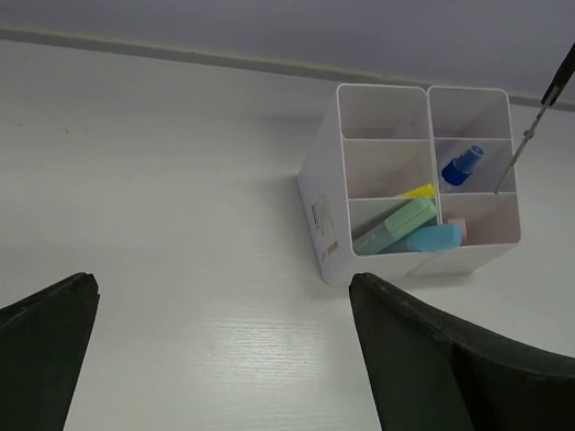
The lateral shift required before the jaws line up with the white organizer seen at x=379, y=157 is 14.2 centimeters to the right.
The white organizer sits 41.3 centimeters from the camera.
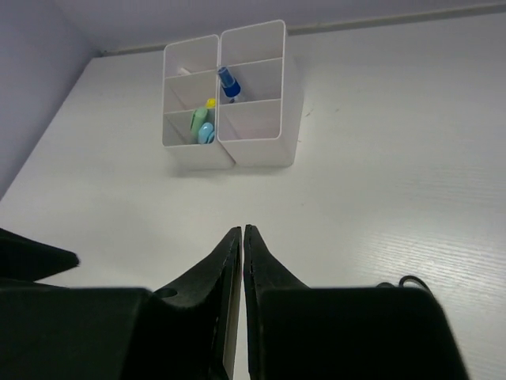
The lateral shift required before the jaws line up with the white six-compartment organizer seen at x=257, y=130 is 1.1 centimeters to the right.
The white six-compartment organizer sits 46.0 centimeters from the camera.
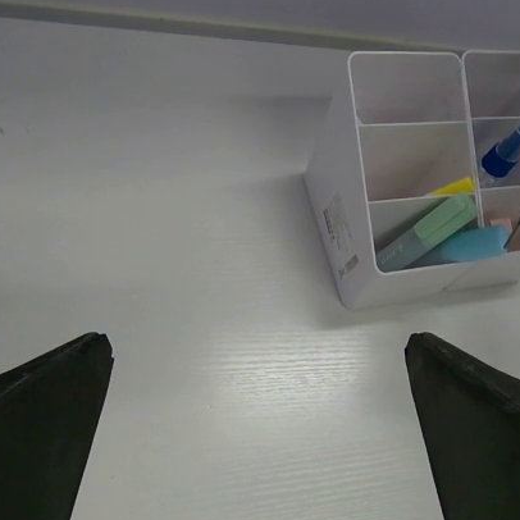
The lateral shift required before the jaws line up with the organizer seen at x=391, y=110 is 10.2 centimeters to the right.
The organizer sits 41.5 centimeters from the camera.
